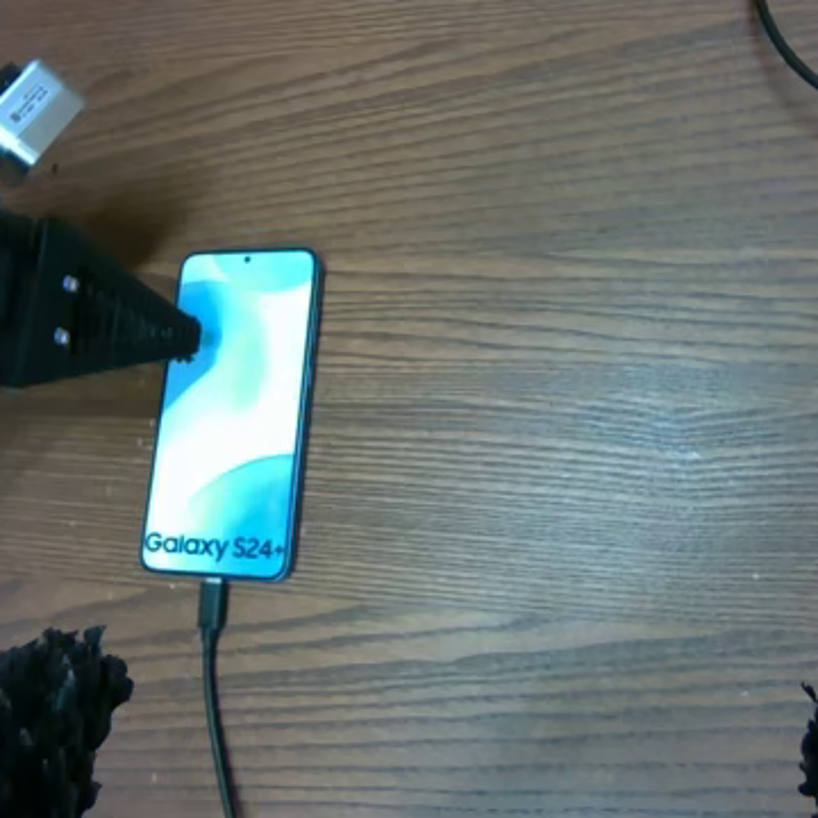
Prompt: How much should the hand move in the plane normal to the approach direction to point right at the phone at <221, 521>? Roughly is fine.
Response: Go 12 cm to the left and 12 cm down.

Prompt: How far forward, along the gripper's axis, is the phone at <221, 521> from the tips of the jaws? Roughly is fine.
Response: It's 21 cm.

